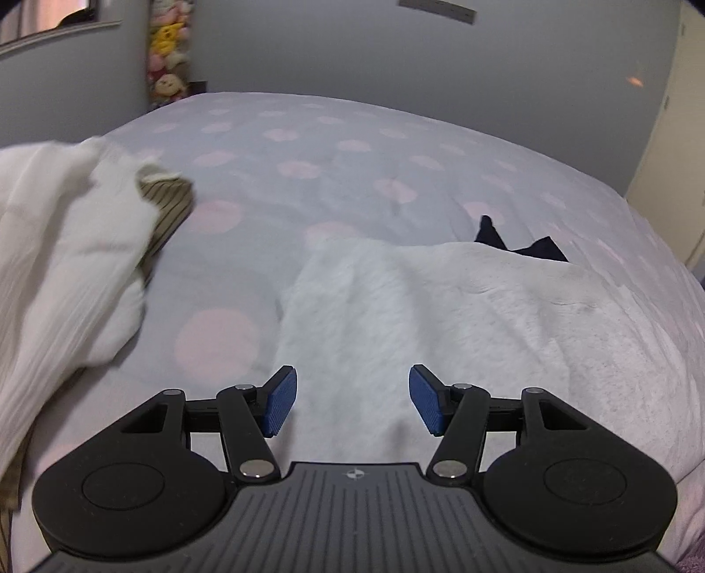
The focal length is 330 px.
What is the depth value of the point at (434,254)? Approx. 308 mm
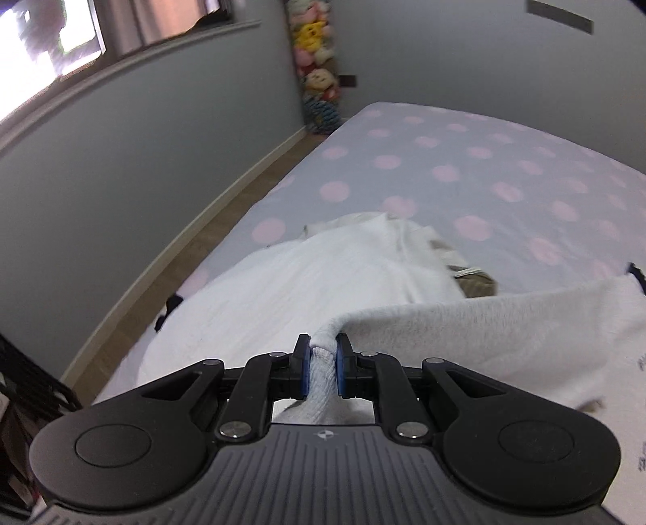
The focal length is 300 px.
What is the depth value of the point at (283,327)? Approx. 247 mm
